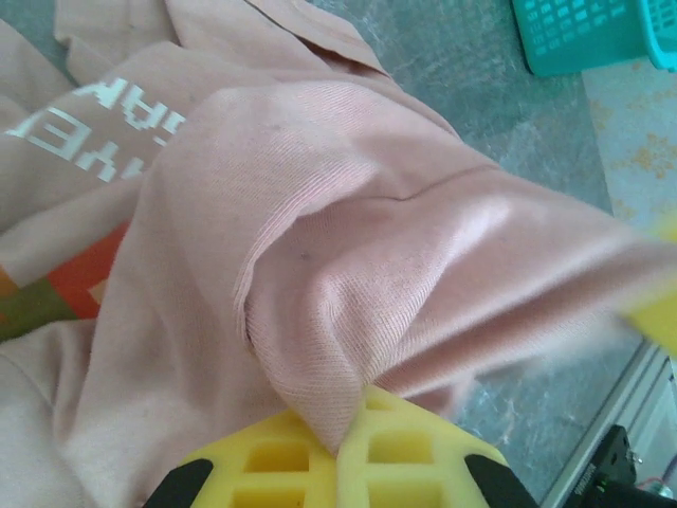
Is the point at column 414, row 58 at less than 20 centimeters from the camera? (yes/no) no
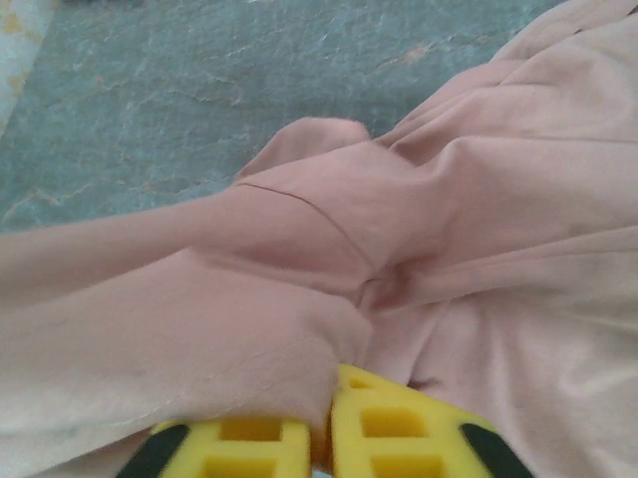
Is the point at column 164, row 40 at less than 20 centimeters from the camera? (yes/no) no
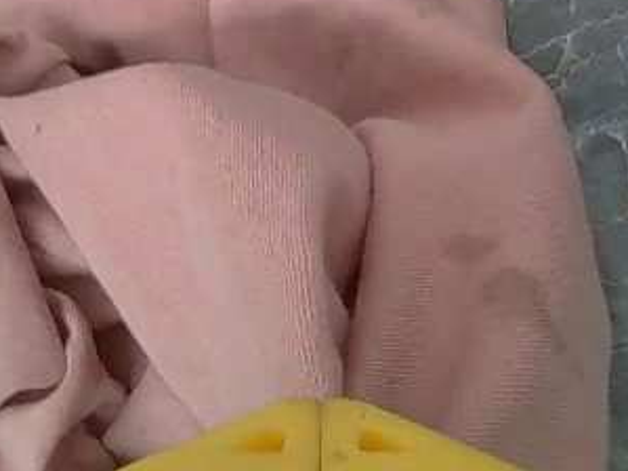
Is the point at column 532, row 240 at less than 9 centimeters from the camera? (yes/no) no
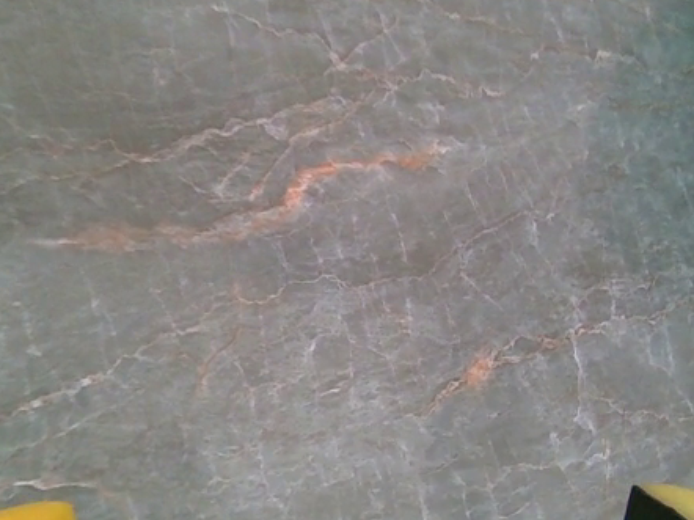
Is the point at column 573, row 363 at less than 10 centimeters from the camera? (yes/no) no
